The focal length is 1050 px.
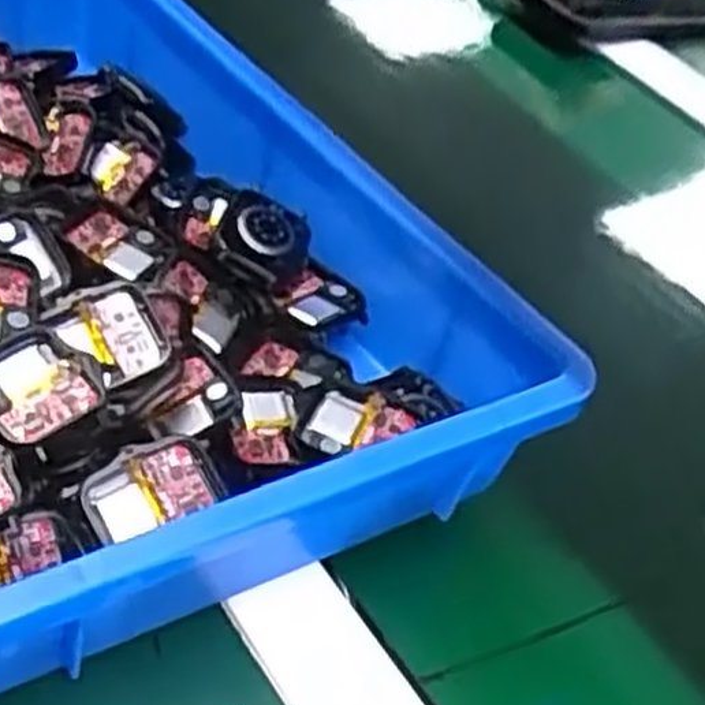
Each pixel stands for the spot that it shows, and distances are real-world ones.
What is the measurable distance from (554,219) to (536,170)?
13.3cm

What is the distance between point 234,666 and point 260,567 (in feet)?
0.112

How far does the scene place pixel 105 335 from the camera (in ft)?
1.199

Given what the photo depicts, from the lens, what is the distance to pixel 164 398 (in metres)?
0.366

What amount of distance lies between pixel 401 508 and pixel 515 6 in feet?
1.734

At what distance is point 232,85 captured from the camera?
1.609 ft

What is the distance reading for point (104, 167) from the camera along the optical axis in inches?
18.77

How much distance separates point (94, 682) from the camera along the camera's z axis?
31.2cm

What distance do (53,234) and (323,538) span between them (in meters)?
0.170

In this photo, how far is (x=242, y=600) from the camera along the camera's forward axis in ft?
1.142

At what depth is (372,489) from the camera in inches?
12.80

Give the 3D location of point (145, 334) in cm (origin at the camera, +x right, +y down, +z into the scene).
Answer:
(-7.3, -0.6, 37.2)

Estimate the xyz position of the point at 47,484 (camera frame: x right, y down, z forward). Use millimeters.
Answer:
(-94, 40, 314)

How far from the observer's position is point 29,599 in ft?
0.845

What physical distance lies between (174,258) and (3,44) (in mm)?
188

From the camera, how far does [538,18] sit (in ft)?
2.641

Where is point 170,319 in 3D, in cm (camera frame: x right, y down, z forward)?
(-6.8, -1.2, 39.3)
